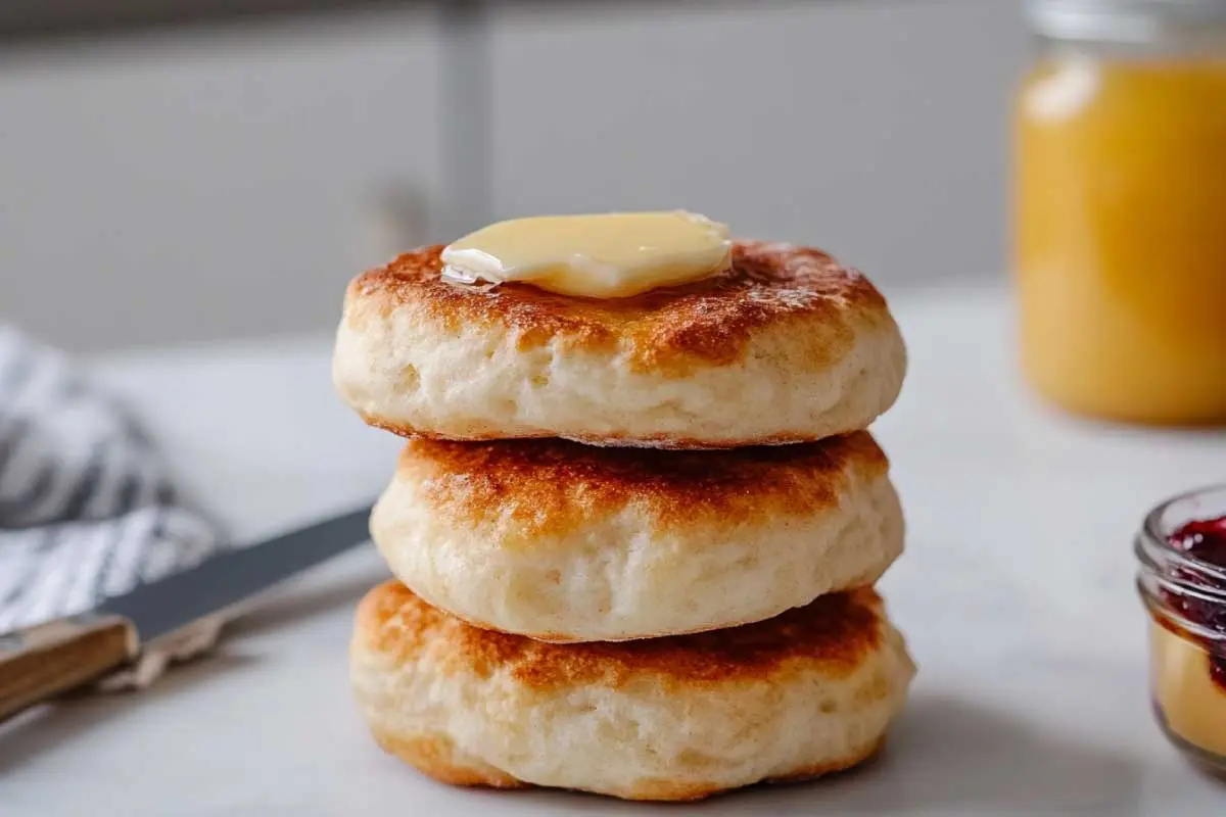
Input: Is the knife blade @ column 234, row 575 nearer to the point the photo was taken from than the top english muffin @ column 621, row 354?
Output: No.
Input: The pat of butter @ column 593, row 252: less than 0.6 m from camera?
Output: Yes.
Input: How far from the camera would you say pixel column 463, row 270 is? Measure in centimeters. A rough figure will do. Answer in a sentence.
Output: Pixel column 463, row 270 lies at roughly 38 cm from the camera.
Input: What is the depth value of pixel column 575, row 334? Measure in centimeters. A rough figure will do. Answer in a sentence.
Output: From the viewpoint of this photo, pixel column 575, row 334 is 36 cm away.
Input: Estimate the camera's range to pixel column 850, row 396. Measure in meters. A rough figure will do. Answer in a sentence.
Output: From the viewpoint of this photo, pixel column 850, row 396 is 0.37 m away.
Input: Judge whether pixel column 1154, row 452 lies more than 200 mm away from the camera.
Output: Yes.
